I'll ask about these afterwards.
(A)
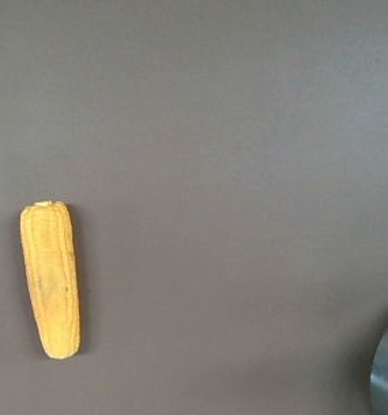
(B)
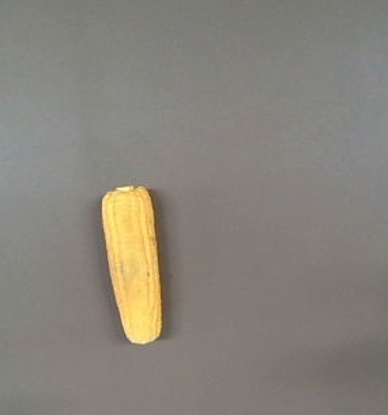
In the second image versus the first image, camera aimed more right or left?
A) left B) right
A)
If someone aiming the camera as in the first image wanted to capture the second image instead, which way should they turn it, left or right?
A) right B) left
B)
